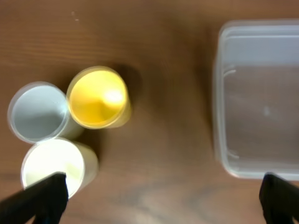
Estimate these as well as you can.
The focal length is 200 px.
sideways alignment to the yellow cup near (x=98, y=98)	10.0 cm left
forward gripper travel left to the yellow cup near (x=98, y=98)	22.8 cm
